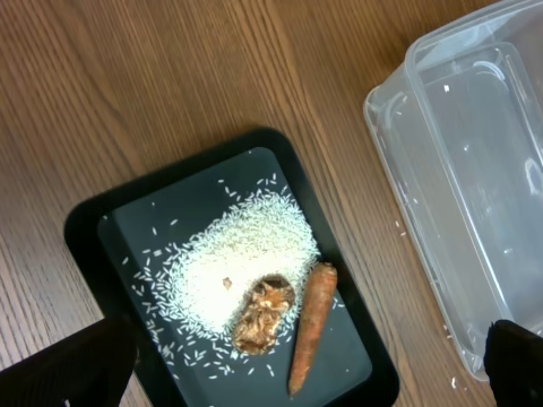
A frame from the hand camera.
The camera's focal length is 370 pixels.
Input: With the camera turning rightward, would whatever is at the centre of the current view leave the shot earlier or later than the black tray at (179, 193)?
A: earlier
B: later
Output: B
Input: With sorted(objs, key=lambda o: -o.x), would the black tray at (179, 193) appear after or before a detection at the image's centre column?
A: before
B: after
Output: B
